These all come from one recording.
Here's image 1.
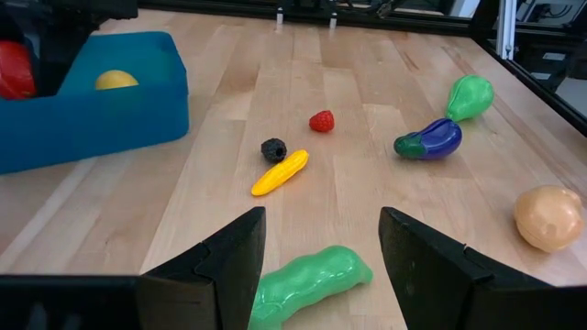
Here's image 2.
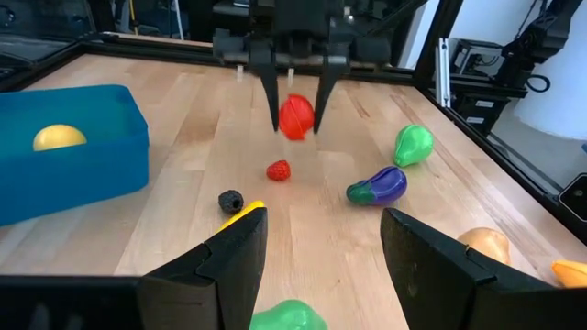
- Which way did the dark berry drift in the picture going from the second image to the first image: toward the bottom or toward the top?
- Toward the top
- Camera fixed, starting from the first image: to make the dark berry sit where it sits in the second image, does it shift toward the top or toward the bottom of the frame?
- Toward the bottom
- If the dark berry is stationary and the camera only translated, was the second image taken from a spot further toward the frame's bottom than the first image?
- No
